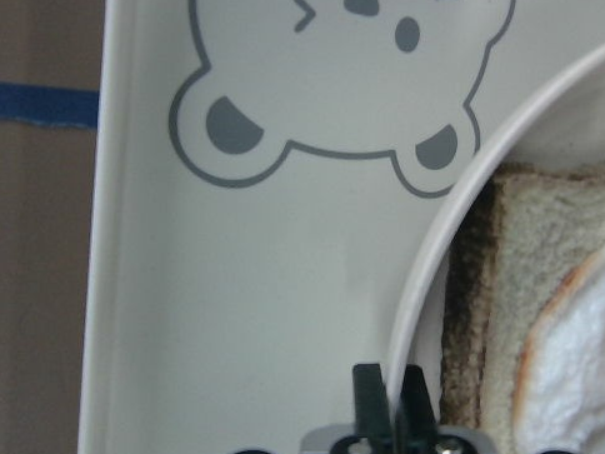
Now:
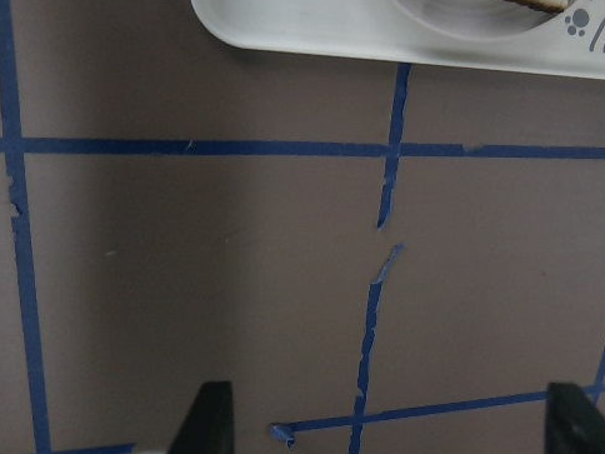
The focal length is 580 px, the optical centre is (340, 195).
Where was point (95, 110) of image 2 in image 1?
out of view
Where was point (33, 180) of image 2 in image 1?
out of view
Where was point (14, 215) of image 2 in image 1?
out of view
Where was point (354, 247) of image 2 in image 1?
out of view
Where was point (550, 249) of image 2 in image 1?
out of view
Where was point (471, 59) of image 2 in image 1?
out of view
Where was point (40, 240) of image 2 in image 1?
out of view
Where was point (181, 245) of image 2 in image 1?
out of view
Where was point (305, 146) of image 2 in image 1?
out of view
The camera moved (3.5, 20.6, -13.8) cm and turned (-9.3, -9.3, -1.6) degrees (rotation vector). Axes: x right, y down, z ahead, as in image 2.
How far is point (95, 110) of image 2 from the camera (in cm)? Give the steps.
In image 1: out of view, so can't triangulate
Estimated depth ~ 34.7 cm
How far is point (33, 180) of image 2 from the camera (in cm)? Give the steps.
In image 1: out of view, so can't triangulate
Estimated depth ~ 35.1 cm
